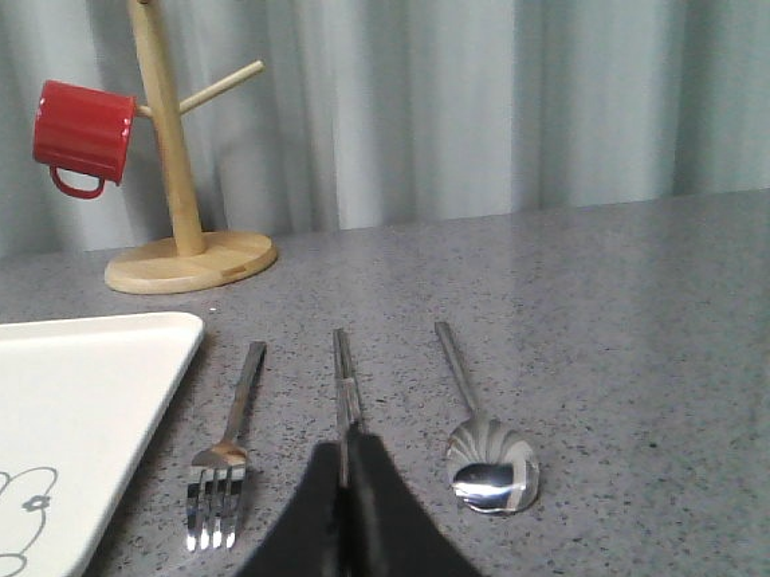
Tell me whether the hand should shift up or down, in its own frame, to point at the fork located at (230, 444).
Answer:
Down.
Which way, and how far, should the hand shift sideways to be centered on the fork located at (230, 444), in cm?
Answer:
Left by 5.0 cm.
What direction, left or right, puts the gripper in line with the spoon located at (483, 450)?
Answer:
Right.
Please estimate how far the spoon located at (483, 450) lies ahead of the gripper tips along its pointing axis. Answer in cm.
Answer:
14.2 cm.
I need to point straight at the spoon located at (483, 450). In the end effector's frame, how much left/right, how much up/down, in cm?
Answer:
Right by 5.8 cm / down by 8.3 cm.
